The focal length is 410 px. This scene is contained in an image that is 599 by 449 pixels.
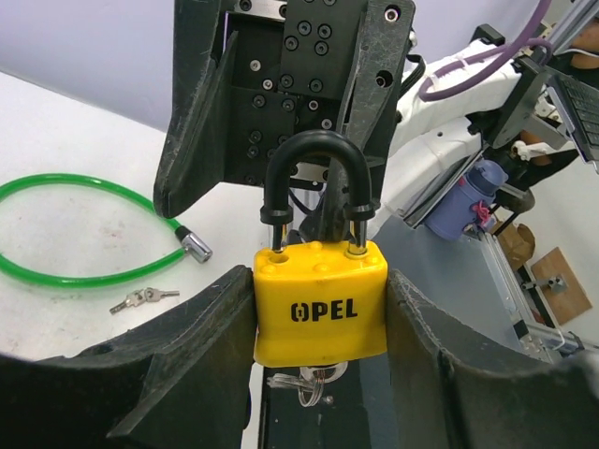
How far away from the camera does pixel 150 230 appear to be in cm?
57.6

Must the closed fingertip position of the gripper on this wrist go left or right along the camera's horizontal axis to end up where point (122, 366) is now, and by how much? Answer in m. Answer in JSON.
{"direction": "left", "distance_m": 0.033}

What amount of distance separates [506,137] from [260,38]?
390 mm

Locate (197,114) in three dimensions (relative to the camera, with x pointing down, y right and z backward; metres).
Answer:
(-0.043, -0.040, -0.164)

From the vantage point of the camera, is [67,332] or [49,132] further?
[49,132]

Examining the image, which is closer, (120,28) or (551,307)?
(120,28)

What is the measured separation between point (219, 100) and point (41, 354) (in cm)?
36.4

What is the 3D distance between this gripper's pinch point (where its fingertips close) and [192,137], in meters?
0.073

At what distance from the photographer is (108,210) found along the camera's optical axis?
1.864ft

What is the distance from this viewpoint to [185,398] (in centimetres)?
7.8

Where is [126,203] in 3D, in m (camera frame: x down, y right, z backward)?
(-0.029, -0.242, -0.593)

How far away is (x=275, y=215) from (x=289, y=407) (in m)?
0.414

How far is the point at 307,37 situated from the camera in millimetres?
198

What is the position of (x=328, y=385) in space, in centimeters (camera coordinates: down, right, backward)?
(20.8, 3.8, -51.8)

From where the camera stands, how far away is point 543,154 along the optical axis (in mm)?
1356

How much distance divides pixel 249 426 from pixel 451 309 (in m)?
0.459

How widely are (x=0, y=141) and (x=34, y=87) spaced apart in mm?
148

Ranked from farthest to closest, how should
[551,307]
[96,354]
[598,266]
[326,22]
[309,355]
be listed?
[551,307] → [598,266] → [326,22] → [309,355] → [96,354]

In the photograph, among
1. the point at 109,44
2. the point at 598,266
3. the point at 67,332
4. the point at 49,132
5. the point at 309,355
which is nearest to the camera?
the point at 309,355

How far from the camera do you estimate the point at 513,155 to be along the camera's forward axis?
1398mm

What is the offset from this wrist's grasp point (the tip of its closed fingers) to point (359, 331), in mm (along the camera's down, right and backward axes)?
(17, 13, 15)

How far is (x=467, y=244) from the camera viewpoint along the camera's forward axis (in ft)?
3.088

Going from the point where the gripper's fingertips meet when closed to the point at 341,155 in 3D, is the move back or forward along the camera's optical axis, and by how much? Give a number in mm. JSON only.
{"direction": "back", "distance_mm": 29}

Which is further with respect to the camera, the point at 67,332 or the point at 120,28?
the point at 120,28

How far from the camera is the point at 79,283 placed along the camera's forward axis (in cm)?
46.5

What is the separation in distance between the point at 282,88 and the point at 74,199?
18.00 inches

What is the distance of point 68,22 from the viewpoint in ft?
2.170
